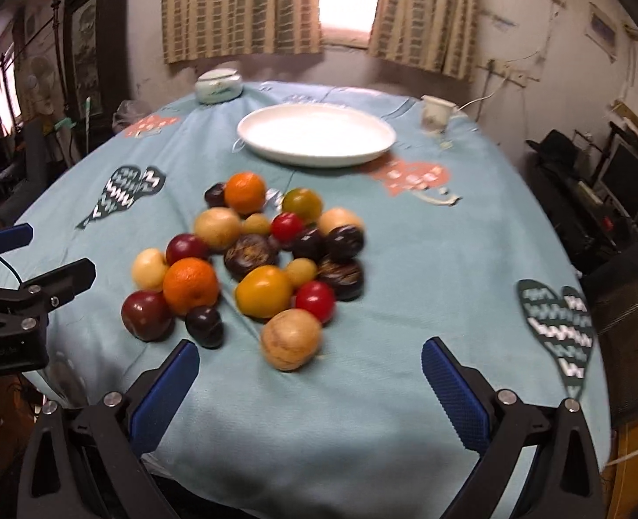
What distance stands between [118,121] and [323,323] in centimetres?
153.7

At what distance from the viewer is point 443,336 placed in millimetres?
193

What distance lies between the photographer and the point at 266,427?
14.2 centimetres

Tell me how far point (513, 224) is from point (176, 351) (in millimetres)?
396

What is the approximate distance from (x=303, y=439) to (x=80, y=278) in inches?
6.30

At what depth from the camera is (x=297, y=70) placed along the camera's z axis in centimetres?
107.0

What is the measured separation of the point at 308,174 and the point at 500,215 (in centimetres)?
27.2

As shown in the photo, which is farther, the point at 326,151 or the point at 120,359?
the point at 326,151

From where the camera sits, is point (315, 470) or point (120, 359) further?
point (120, 359)

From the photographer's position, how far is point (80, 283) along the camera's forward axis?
0.10 meters

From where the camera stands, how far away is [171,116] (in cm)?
53.9

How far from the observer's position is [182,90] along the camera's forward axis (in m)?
1.19

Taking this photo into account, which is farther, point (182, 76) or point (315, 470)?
point (182, 76)

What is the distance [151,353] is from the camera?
0.16 m

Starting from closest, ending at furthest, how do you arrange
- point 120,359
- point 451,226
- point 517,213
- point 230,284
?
point 120,359 < point 230,284 < point 451,226 < point 517,213

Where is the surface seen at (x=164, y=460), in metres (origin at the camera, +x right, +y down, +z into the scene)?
(-0.097, 0.127, 0.114)

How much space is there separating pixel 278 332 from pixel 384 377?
3.20 inches

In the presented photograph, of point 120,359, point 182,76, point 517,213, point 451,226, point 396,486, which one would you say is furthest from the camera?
point 182,76

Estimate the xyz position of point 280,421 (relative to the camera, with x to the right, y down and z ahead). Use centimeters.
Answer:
(-2.4, 10.1, 14.6)

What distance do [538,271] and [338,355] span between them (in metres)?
0.27

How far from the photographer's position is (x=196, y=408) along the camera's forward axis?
145mm

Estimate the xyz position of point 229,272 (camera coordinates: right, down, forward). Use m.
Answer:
(-0.075, 0.011, 0.217)

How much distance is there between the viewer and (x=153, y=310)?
0.543ft
